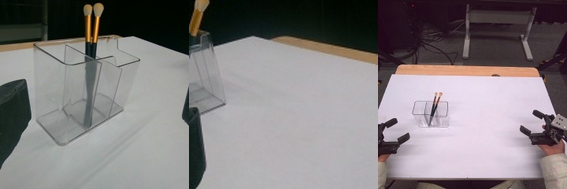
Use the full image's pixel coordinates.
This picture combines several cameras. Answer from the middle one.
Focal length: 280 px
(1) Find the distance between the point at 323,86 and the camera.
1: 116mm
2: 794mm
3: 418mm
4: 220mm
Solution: 3
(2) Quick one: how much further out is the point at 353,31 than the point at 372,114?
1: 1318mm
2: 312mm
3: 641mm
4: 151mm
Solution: 1
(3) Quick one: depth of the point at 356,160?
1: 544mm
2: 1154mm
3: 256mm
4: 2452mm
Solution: 3
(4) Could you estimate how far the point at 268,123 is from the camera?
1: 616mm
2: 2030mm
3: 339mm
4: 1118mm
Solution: 3
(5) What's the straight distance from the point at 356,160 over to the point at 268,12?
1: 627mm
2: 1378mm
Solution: 2
